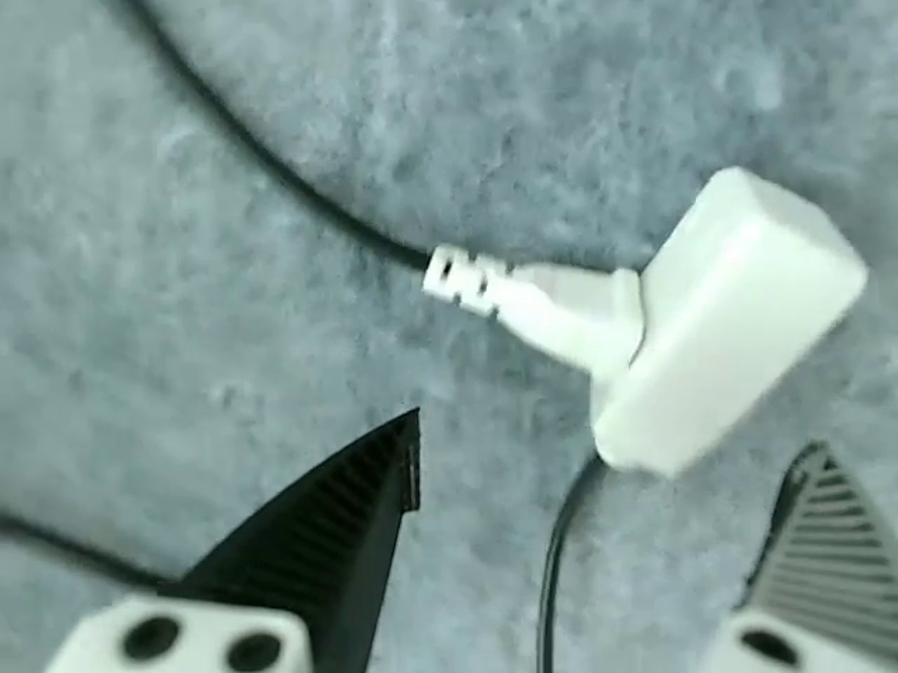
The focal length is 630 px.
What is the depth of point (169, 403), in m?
0.135
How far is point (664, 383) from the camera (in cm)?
10.1
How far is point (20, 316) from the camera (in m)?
0.126
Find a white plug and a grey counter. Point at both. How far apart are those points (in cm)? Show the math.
White plug: at (731, 331), depth ≈ 9.5 cm
Grey counter: at (211, 254), depth ≈ 12.1 cm
Gap across the image ≈ 8.9 cm
Depth gap = 12.1 - 9.5 = 2.6 cm
Distance = √(gap across the image² + depth gap²) = √(8.9² + 2.6²) = 9.3 cm
